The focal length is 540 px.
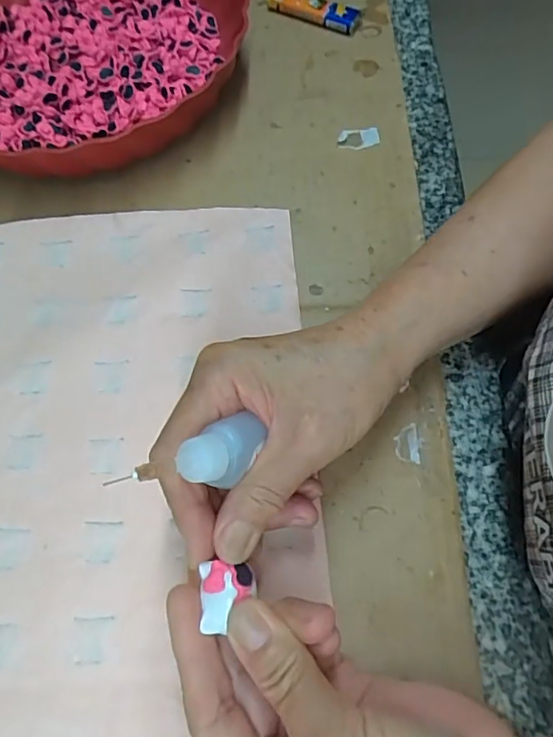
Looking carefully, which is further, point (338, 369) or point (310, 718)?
point (338, 369)

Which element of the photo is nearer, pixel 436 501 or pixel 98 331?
pixel 436 501

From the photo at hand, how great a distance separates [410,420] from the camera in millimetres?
286

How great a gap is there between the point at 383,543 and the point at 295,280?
152 mm

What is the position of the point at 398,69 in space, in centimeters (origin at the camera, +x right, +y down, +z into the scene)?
(9.4, -22.9, 40.5)

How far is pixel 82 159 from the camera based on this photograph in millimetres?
322

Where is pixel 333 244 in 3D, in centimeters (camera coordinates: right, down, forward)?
(3.5, -7.8, 33.5)

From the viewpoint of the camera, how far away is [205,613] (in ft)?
0.68

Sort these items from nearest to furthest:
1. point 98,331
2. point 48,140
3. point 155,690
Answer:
point 155,690 → point 98,331 → point 48,140

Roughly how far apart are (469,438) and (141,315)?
7.60 inches

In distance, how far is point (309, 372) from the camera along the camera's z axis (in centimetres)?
22.0

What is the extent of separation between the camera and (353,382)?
223 mm

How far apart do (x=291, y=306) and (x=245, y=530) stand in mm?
143

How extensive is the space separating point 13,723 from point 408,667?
0.17m

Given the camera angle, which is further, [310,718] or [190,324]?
[190,324]

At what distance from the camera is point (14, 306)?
0.32 metres

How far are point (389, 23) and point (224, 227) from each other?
247 mm

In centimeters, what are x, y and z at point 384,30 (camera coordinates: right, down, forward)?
(8.7, -27.4, 42.5)

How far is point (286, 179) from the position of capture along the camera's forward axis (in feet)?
1.16

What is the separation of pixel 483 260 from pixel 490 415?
3.30 inches

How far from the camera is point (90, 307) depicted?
322 mm

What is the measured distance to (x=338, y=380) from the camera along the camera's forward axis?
0.725 ft

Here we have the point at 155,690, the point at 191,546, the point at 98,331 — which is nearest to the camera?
the point at 191,546
